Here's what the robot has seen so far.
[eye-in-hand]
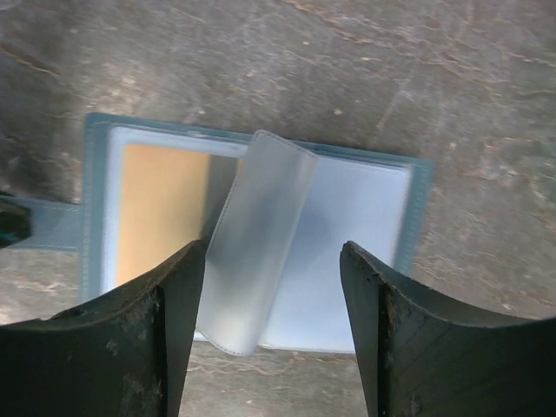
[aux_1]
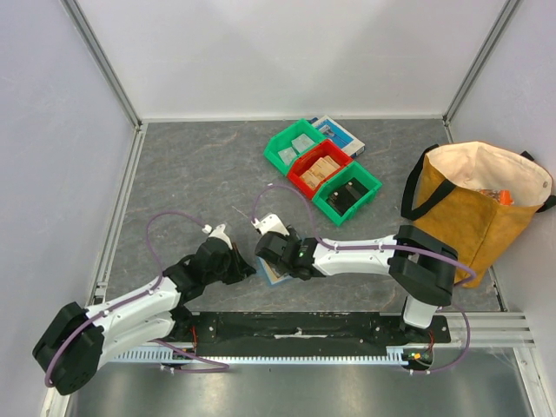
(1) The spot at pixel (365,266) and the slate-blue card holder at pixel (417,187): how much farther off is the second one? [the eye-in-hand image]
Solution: The camera's distance to the slate-blue card holder at pixel (417,187) is greater than its distance to the spot at pixel (365,266) by 6.6 centimeters.
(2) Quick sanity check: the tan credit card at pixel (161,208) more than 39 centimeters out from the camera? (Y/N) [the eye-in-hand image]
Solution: N
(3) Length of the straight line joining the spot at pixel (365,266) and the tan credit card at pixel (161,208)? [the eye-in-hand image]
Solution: Measured point to point, the spot at pixel (365,266) and the tan credit card at pixel (161,208) are 9.6 centimeters apart.
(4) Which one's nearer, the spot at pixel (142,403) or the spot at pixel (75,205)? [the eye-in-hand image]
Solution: Between the spot at pixel (142,403) and the spot at pixel (75,205), the one that comes first in depth is the spot at pixel (142,403).
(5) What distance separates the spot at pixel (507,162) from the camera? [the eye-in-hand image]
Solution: The distance between the lens and the spot at pixel (507,162) is 18.6 centimeters.
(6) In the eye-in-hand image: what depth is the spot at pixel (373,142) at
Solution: The spot at pixel (373,142) appears at a camera distance of 16.9 centimeters.
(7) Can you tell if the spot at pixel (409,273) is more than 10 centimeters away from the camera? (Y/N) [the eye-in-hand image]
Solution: Y
